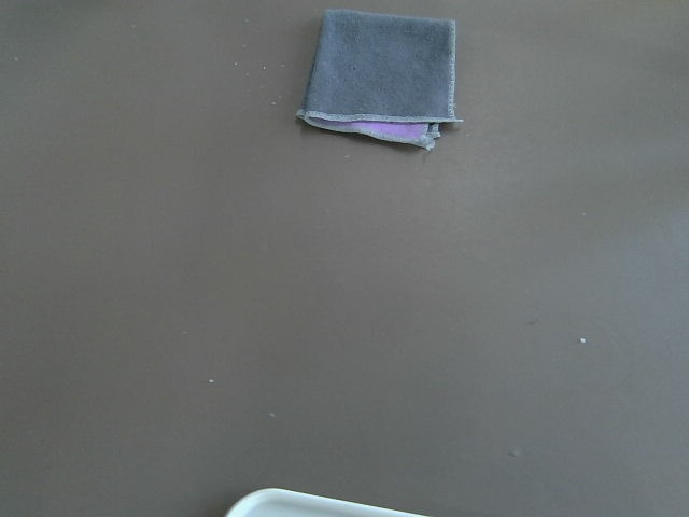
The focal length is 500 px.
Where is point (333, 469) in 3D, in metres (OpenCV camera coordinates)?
(-0.009, 0.148, 0.348)

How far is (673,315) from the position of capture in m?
0.376

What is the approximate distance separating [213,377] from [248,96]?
24.6cm

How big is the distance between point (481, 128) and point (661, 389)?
0.246m

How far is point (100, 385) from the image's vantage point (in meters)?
0.370

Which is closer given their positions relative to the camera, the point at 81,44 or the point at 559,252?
the point at 559,252

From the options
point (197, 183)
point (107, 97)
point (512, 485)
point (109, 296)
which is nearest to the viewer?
point (512, 485)

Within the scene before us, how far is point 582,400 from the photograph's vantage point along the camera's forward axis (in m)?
0.359

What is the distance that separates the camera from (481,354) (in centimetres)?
37.0

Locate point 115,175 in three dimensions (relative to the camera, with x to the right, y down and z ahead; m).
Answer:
(-0.196, -0.070, 0.425)

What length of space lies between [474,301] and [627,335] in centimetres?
11.5

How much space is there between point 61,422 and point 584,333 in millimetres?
391

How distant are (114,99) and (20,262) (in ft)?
0.535

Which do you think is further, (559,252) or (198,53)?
(198,53)

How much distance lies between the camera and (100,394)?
1.205 feet

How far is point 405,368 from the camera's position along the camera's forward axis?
0.368m

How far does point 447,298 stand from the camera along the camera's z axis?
384 millimetres

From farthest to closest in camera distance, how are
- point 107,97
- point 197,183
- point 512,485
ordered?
point 107,97, point 197,183, point 512,485

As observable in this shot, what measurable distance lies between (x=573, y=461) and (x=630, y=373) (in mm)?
78

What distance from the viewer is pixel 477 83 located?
17.56 inches

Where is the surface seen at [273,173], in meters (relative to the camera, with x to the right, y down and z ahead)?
(-0.061, -0.070, 0.422)

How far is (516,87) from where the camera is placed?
443 mm

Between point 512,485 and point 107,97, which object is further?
point 107,97
